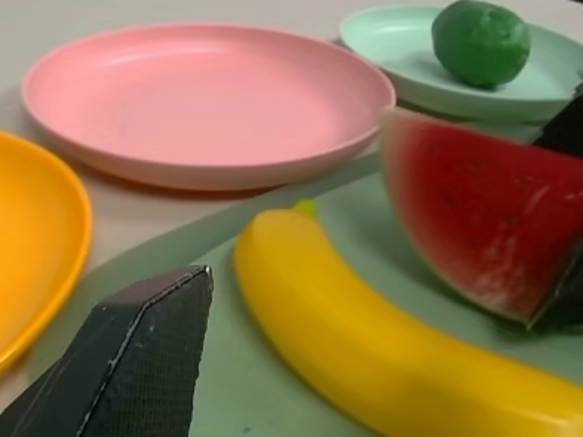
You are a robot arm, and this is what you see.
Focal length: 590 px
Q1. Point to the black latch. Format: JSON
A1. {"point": null}

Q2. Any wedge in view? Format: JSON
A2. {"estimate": true}

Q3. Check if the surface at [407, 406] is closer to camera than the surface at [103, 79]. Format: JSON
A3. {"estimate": true}

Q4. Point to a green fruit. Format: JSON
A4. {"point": [479, 43]}

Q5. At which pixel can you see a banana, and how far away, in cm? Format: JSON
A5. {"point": [423, 372], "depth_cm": 15}

